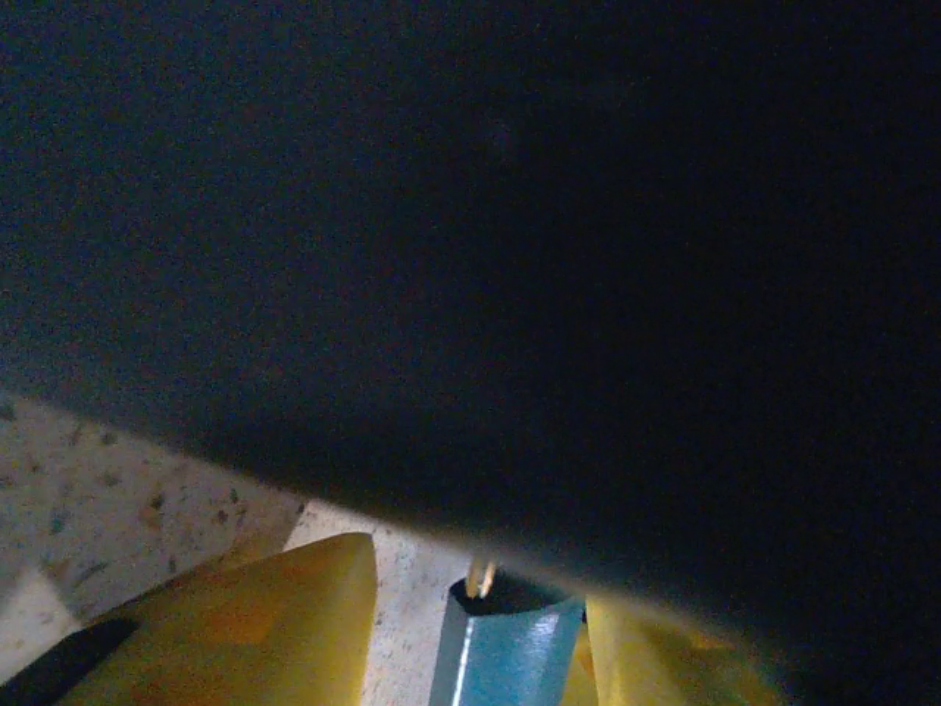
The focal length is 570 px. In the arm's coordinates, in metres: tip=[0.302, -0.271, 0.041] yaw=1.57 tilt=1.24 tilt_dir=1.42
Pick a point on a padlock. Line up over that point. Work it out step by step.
Padlock: pixel (500, 655)
Where the gripper would land: (478, 562)
Error right in the image ~ -0.008 m (as if seen from straight overhead; perspective puts the point's pixel right of the landing spot)
Error up in the image ~ -0.011 m
Image right, in the arm's axes = (cos(yaw), sin(yaw)) = (cos(1.57), sin(1.57)) = (0.001, 1.000)
Image up, in the arm's axes = (-sin(yaw), cos(yaw)) = (-1.000, 0.001)
Move = error right * image right + error up * image up = -0.008 * (0.001, 1.000) + (-0.011) * (-1.000, 0.001) = (0.011, -0.008) m
Goal = tip + move = (0.302, -0.271) + (0.011, -0.008) = (0.313, -0.279) m
Length of the move = sqrt(0.011**2 + (-0.008)**2) = 0.014 m
Lined up before the move (within 0.02 m)? 0.014 < 0.02, so yes
